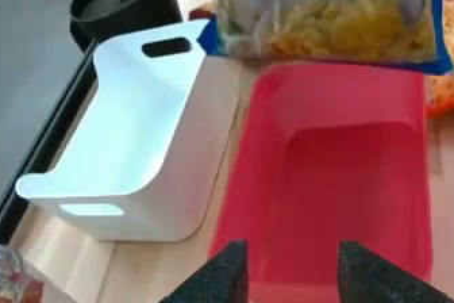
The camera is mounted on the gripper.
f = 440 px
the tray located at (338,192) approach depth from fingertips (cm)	22
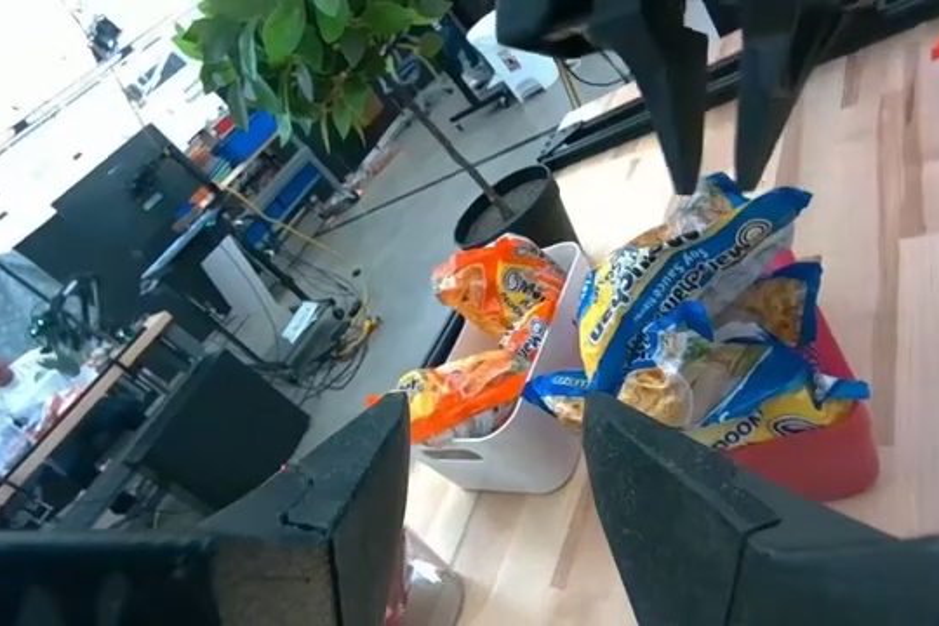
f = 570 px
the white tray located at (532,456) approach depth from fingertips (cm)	23
